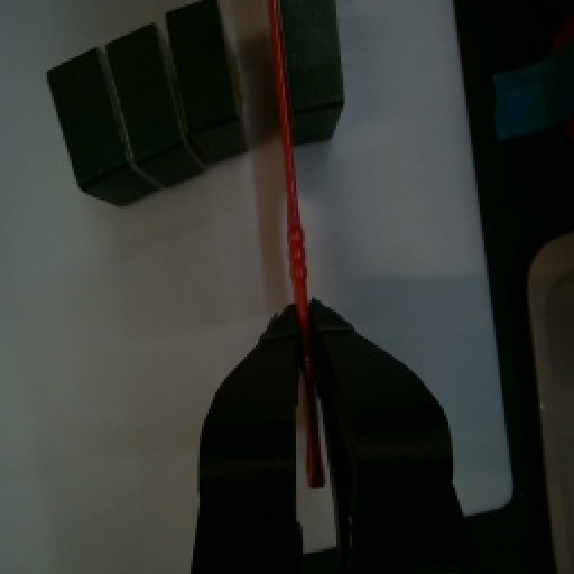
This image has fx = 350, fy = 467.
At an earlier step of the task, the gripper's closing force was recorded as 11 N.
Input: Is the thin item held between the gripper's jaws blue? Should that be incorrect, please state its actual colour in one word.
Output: Red
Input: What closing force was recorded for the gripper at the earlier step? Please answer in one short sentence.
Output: The recorded closing force was 11 N.
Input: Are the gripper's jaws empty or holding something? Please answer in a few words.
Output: Holding a thin item.
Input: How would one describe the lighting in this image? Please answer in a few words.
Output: Dim and rather dark.
Input: If you stretched a string from point (54, 371) straight to point (149, 160), how long would it be? Report lengths in mm.
Output: They're about 97 millimeters apart.
Input: I want to know how far point (353, 77) is from the blocks at (146, 102). Report lengths in mm.
Output: Roughly 92 millimeters.
Input: Which would the camera see as farther away: point (54, 371) or the blocks at (146, 102)?
Output: Point (54, 371) sits farther back.
Input: Has point (411, 54) got more than 84 millimeters of space between it and the camera?
Output: yes
